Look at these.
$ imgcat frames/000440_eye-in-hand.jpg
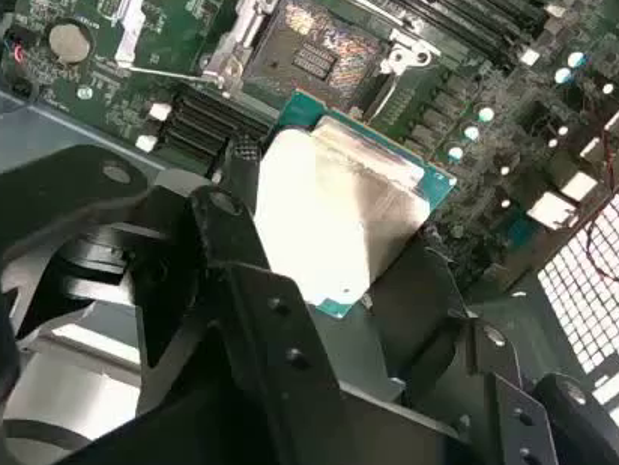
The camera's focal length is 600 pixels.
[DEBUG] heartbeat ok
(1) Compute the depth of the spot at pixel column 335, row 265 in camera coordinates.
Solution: ~5.8 inches.
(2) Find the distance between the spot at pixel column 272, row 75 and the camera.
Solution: ~12.1 inches.
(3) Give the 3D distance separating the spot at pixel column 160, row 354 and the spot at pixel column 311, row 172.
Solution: ~2.3 inches.
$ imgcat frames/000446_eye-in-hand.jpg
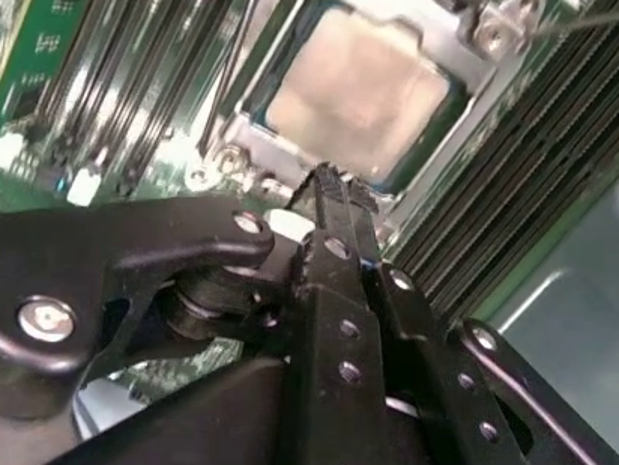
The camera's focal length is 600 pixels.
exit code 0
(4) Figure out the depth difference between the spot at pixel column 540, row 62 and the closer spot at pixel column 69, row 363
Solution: ~4.5 inches.
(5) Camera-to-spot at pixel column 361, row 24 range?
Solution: ~6.5 inches.
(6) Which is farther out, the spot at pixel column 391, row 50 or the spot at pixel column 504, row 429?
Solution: The spot at pixel column 391, row 50.
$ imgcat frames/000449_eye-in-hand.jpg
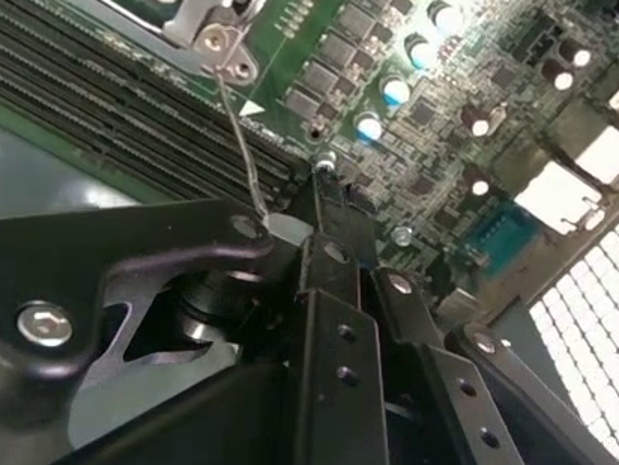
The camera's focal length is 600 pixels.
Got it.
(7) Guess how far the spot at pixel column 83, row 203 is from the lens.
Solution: ~8.2 inches.
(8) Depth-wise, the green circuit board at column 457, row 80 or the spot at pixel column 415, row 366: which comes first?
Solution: The spot at pixel column 415, row 366.
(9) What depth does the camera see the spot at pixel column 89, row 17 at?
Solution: ~7.4 inches.
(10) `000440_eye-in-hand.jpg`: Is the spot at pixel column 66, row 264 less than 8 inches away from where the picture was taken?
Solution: Yes.
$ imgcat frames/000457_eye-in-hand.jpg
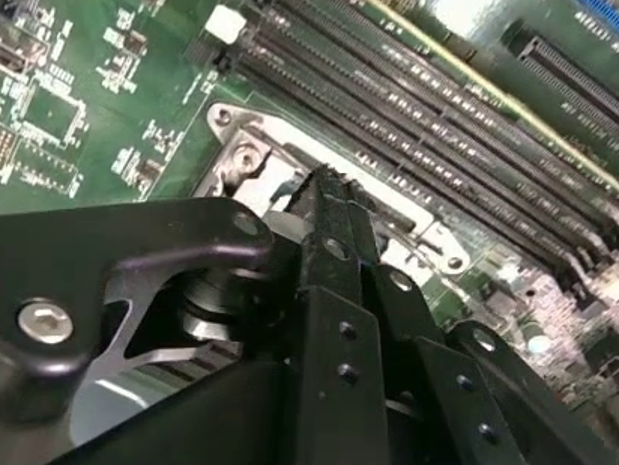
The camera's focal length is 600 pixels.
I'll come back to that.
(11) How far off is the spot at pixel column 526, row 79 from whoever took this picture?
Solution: ~6.9 inches.
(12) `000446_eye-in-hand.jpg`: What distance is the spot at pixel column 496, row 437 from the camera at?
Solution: ~3.4 inches.
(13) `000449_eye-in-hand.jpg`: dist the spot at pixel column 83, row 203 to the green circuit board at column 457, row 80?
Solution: ~5.3 inches.
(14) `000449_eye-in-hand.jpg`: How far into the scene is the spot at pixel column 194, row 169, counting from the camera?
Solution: ~8.4 inches.
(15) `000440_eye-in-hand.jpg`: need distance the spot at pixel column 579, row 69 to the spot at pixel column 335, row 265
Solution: ~9.0 inches.
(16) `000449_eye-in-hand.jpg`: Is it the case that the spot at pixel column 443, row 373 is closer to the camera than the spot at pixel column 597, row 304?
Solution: Yes.
